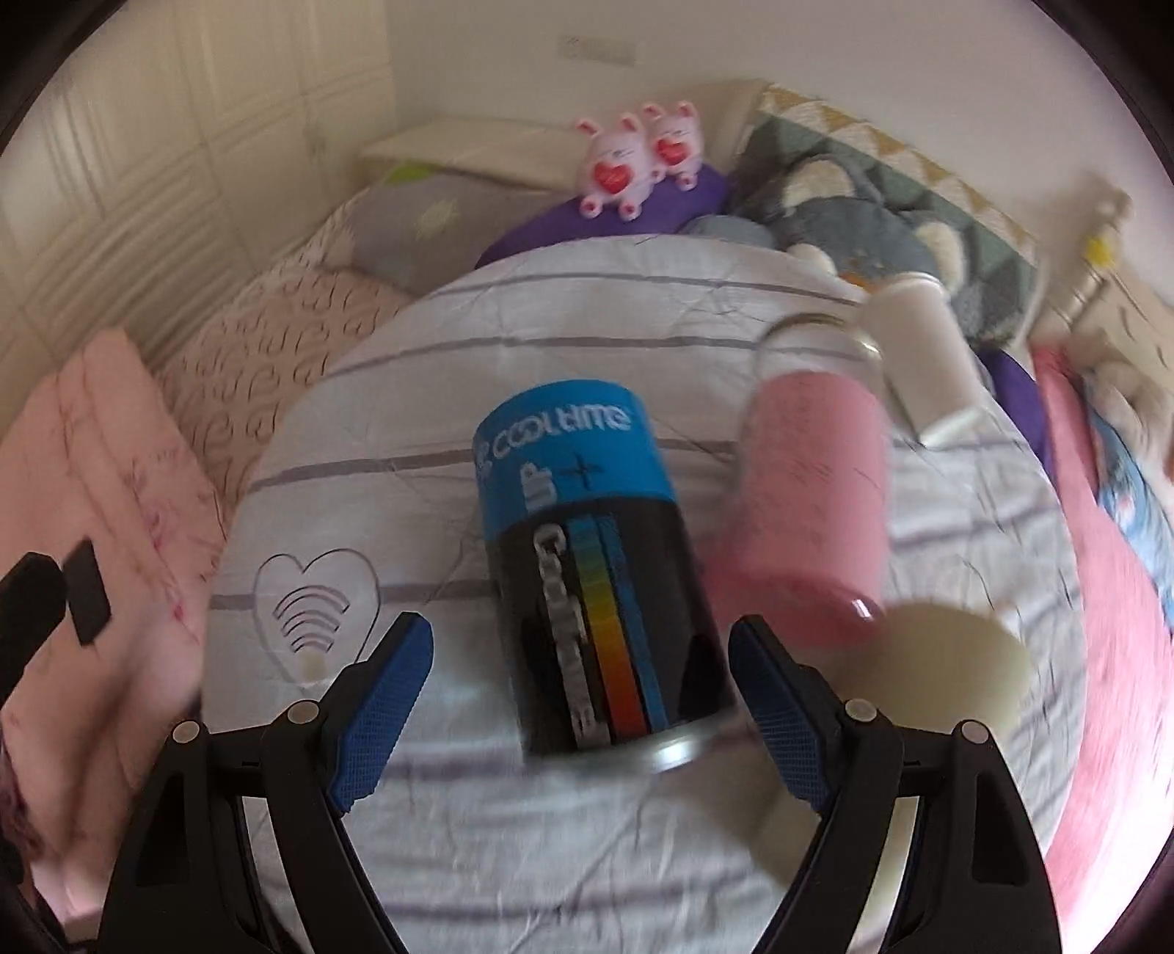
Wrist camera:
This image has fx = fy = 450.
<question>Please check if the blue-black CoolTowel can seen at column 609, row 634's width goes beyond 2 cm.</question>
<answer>Yes.</answer>
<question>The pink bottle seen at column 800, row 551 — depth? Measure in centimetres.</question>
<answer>12.0 cm.</answer>
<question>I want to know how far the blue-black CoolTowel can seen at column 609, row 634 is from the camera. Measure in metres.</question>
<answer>0.103 m.</answer>
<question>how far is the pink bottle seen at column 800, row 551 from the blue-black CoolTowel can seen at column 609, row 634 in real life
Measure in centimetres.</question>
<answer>6.2 cm.</answer>
